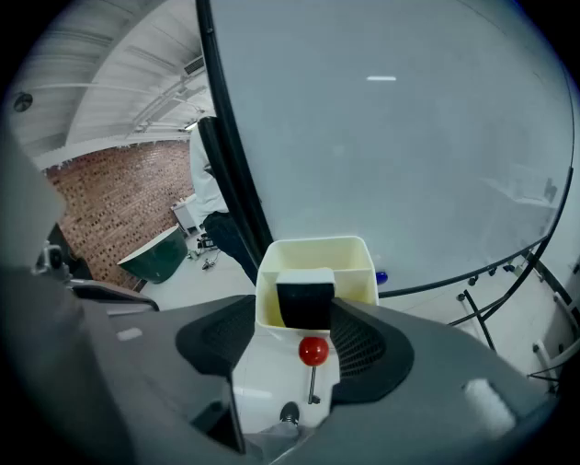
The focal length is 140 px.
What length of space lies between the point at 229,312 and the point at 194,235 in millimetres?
3237

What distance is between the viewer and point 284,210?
159 mm

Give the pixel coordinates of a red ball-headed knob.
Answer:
[312,350]

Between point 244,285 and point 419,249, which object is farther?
point 244,285

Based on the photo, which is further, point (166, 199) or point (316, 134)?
point (166, 199)

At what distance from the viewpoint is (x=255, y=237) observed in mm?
176

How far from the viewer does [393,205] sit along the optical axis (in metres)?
0.141

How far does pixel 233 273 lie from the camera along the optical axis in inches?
58.29

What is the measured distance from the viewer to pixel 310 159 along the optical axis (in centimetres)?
12.6

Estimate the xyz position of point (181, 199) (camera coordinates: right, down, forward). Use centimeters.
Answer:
(-247.3, -74.5, 265.3)

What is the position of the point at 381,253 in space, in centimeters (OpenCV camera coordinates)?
(13.3, 3.1, 17.9)

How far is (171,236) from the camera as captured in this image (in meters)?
1.804

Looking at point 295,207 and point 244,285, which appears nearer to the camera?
point 295,207

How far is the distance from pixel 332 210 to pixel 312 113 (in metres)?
0.101

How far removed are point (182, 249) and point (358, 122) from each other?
2.661 meters

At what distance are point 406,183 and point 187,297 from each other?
6.327 feet

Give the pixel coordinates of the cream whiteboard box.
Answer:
[313, 254]

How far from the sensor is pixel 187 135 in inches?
102.50

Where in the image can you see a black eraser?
(304,300)

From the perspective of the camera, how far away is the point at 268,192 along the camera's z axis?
14.9 cm
